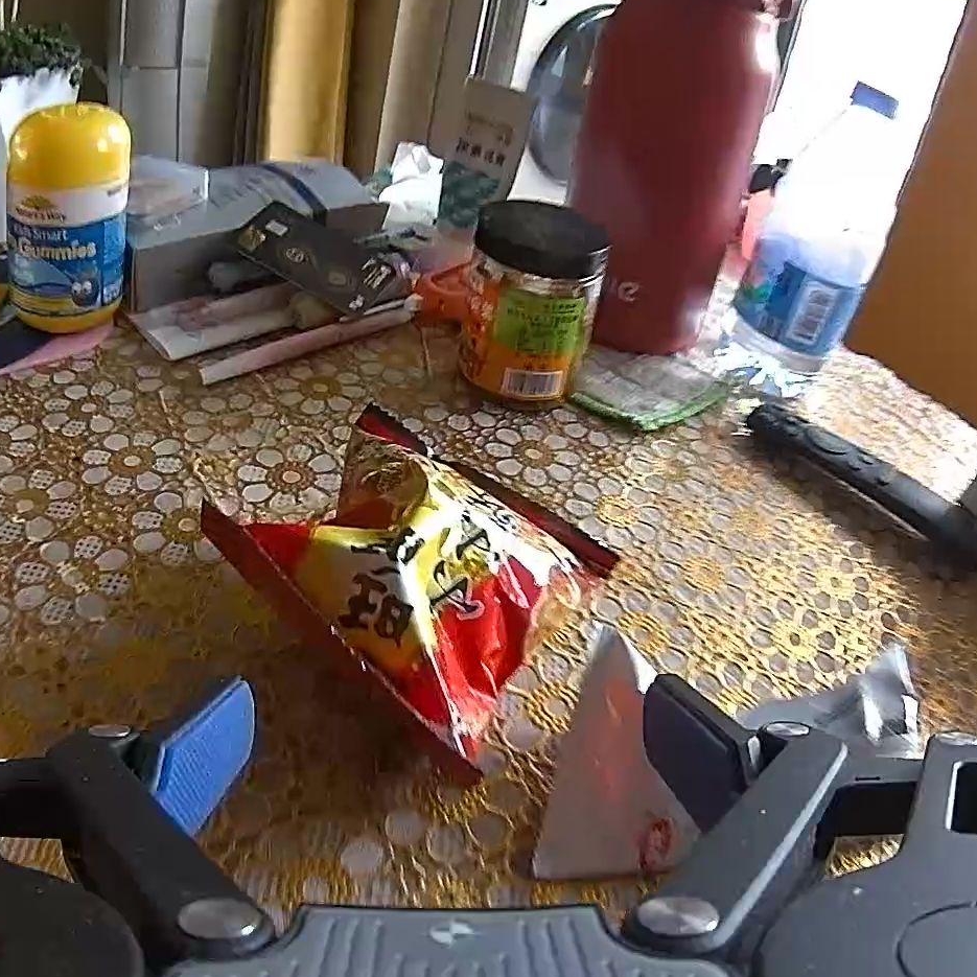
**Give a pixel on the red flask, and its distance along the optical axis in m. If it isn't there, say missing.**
(678, 118), 0.342 metres

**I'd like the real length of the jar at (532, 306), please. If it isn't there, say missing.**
0.091 metres

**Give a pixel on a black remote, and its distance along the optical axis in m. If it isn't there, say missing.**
(866, 473), 0.343 metres

